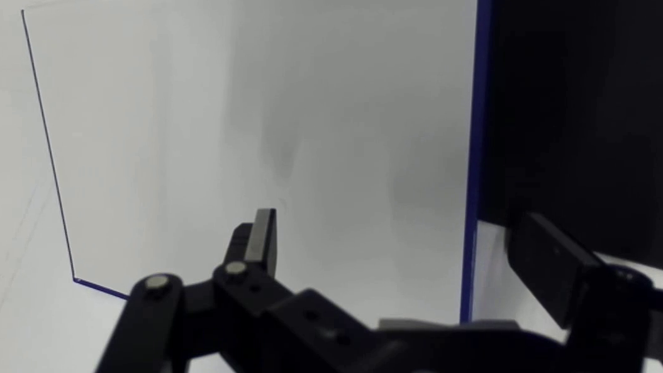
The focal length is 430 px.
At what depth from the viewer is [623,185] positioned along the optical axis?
0.148m

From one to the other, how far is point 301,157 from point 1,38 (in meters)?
0.329

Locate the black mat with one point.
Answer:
[597, 104]

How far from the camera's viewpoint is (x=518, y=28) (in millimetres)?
158

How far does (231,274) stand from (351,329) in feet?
0.126

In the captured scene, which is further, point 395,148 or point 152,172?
point 152,172

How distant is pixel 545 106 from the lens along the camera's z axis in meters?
0.156

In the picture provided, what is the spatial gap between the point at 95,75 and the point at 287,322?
20.5 cm

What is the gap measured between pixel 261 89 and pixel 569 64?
116mm

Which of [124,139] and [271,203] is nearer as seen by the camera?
[271,203]

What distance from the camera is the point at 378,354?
8.0 centimetres

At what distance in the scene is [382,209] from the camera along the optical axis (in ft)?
0.554

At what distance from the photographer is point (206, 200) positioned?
0.700 ft

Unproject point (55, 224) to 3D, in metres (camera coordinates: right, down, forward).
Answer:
(-0.212, 0.029, 0.320)

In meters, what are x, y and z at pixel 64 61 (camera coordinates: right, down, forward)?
(-0.153, -0.072, 0.237)

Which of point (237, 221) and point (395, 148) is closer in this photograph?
point (395, 148)

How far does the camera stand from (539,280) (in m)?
0.145

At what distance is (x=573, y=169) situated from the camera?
154 mm
